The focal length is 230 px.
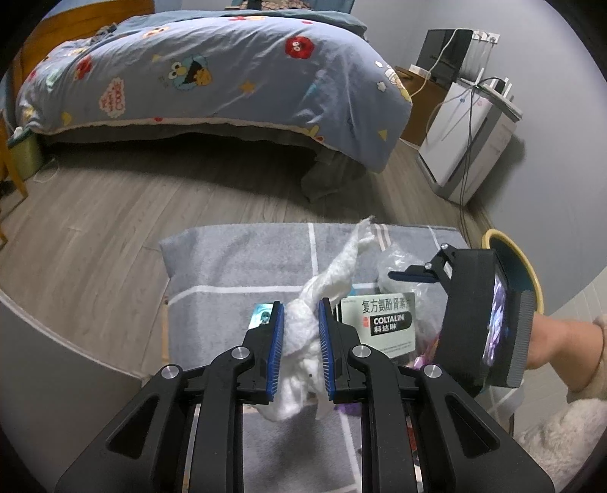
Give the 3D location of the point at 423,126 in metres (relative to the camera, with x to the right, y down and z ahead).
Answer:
(0.831, -0.857, 1.297)

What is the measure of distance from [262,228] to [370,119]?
457 millimetres

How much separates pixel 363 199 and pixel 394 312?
65.5 centimetres

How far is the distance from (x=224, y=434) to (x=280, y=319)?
6.3 centimetres

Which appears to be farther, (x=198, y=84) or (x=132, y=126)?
(x=132, y=126)

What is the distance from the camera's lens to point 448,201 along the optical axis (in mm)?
1017

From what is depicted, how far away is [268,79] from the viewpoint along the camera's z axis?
495mm

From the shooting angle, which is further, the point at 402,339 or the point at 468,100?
the point at 468,100

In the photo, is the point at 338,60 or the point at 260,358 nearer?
the point at 260,358

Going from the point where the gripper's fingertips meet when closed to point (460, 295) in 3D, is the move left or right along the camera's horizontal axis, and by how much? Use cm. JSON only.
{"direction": "right", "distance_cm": 9.7}

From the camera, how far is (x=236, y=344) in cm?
21.9

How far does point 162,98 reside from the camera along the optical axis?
512 mm

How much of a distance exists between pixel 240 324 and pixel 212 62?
67.2 centimetres

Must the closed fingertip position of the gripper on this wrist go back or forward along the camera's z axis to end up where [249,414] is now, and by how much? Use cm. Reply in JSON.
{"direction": "forward", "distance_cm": 4.8}

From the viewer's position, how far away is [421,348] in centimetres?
24.0

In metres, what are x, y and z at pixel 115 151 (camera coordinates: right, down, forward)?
(-0.827, -0.434, 0.701)

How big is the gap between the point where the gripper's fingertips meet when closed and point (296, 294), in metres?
0.14

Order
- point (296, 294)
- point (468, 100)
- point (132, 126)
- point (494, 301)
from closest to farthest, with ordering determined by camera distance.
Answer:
point (494, 301) < point (296, 294) < point (132, 126) < point (468, 100)

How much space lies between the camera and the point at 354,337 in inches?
3.46

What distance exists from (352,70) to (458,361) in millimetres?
648

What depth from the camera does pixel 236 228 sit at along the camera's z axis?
307 mm

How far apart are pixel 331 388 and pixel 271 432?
0.571 ft

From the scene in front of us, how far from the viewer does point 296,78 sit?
49.1 cm

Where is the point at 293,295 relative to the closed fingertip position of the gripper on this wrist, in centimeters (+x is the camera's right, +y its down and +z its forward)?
(-1.2, 1.8, 14.1)

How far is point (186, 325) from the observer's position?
21.9 cm

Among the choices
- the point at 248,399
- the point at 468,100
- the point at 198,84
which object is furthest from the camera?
the point at 468,100

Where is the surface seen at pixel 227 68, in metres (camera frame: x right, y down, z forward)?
(-0.211, -0.502, 0.471)
